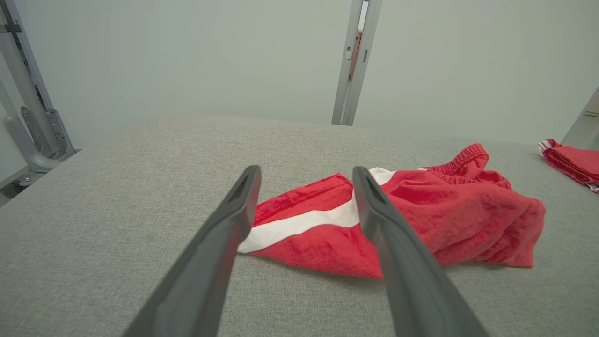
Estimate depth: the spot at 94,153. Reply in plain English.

342 millimetres or so.

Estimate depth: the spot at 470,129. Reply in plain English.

870 millimetres or so.

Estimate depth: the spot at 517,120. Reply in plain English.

860 millimetres or so.

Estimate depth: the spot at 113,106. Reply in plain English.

783 millimetres or so.

